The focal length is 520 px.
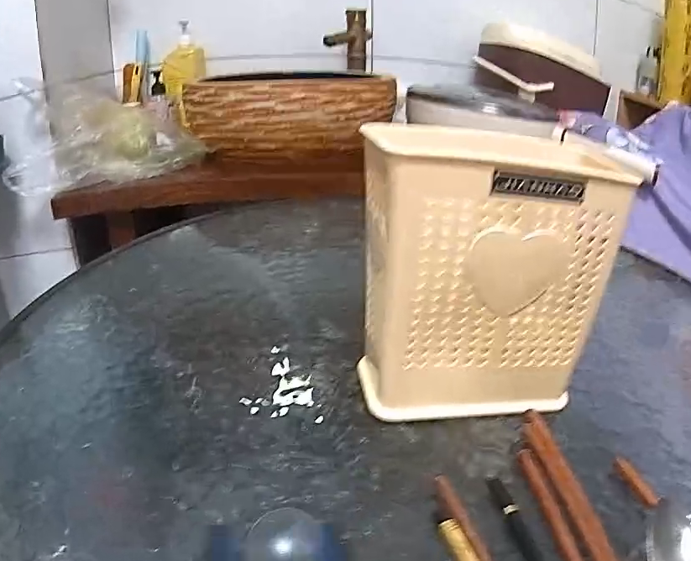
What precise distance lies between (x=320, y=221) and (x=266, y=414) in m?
0.341

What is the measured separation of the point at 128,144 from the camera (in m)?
0.799

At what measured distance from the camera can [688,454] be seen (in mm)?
277

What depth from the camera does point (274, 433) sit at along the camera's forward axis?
27.7 cm

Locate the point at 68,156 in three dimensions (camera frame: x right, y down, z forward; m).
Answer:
(-0.437, -0.226, 0.744)

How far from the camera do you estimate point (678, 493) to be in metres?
0.246

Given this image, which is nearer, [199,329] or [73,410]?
[73,410]

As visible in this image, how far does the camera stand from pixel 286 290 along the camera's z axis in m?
0.436

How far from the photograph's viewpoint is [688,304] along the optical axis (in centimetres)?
48.9

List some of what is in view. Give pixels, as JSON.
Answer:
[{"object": "clear plastic spoon", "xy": [284, 558]}]

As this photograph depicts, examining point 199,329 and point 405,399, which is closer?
point 405,399

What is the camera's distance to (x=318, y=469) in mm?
255

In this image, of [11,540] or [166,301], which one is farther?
[166,301]

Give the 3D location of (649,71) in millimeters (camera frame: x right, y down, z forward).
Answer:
(828, -618, 1152)

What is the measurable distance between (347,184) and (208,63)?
0.566 metres

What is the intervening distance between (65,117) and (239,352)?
2.110 ft

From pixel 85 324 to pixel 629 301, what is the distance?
1.669ft

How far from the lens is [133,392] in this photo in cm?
30.4
